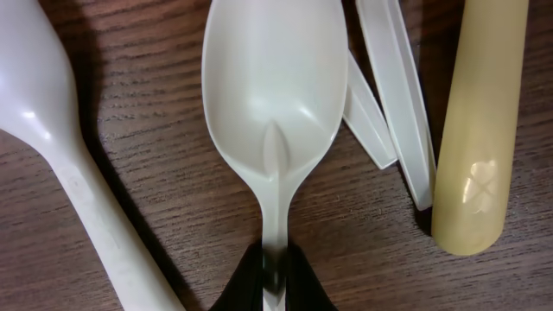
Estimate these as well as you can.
How far does the camera sit from the point at (435, 40)? Measure in centimeters. Roughly is fine.
About 8 cm.
Where along the depth axis is the point at (481, 247), counting from the camera? Measure in centimeters. Roughly is fine.
About 8 cm.
please estimate depth for the white spoon at pixel (272, 86)
Measure in centimeters. Roughly is fine.
About 8 cm.
I'd like to know the distance between the point at (124, 200) and the white spoon at pixel (272, 86). Measure in centimeters. Roughly is fine.
About 6 cm.
How far from the camera would you say the point at (63, 110) is? Measure in centimeters. Roughly is fine.
About 8 cm.
Under 20 cm from the camera, the point at (124, 200)? (Y/N)
Y.
From where this photo was taken, how far away is the point at (181, 175)? Measure in centimeters. Roughly is fine.
About 9 cm.
